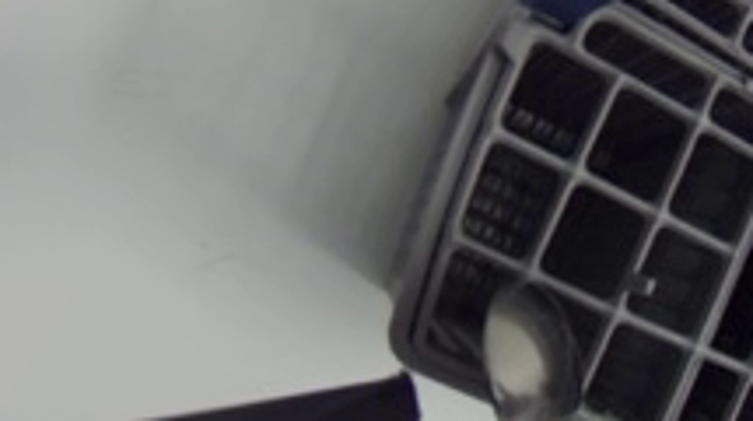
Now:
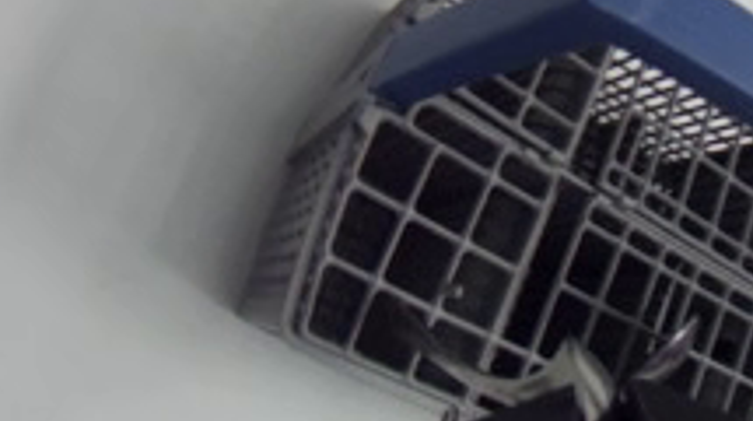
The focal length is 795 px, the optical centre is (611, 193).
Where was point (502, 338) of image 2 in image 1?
[711, 349]
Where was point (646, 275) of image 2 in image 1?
out of view
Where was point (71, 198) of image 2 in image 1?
[180, 160]
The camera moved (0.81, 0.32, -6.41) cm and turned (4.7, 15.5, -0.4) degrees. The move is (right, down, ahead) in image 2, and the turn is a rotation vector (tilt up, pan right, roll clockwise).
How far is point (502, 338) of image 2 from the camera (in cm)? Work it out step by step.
In image 1: (711, 349)
Lens distortion: small
Corrected for the turn = (711, 349) rotated by (-4.7, -15.5, 0.4) degrees = (493, 419)
Disparity in y = 419 - 338 = 81 px
Pixels from centre = 419 - 193 = 226 px
Depth = (focal length · move down - pixels from centre · move ahead) / disparity = (795 · 0.32 - 226 · (-6.41)) / 81 = (254.4 - (-1448.66)) / 81 = 1703.06 / 81 = 21.0 cm
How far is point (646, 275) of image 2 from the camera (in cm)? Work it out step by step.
In image 1: out of view, so can't triangulate
Depth ≈ 23.6 cm
